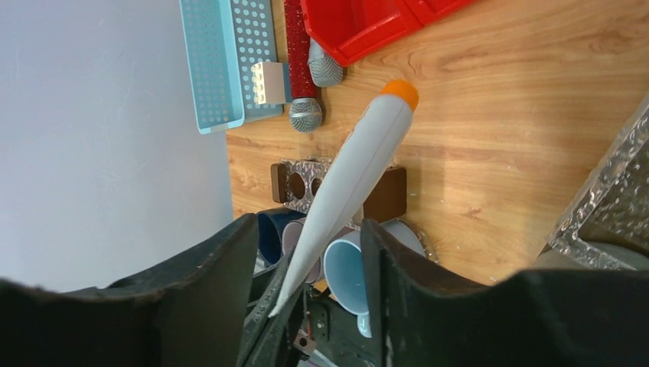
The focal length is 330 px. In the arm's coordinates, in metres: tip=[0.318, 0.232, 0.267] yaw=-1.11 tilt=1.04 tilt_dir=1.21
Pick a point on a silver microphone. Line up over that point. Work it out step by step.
Silver microphone: pixel (325, 69)
Going straight down, the gripper lands at: (322, 217)
Error right in the picture ~ -0.223 m
Error up in the picture ~ 0.108 m
Picture right, in the arm's axes = (cos(yaw), sin(yaw)) = (cos(-1.11), sin(-1.11)) = (0.445, -0.896)
Picture up, in the arm's axes = (-sin(yaw), cos(yaw)) = (0.896, 0.445)
Move = error right * picture right + error up * picture up = -0.223 * (0.445, -0.896) + 0.108 * (0.896, 0.445) = (-0.002, 0.248) m
New position = tip + move = (0.318, 0.232) + (-0.002, 0.248) = (0.316, 0.480) m
Length of the move = sqrt((-0.002)**2 + 0.248**2) = 0.248 m
Lined up before moving (within 0.02 m)? 0.248 >= 0.02, so no
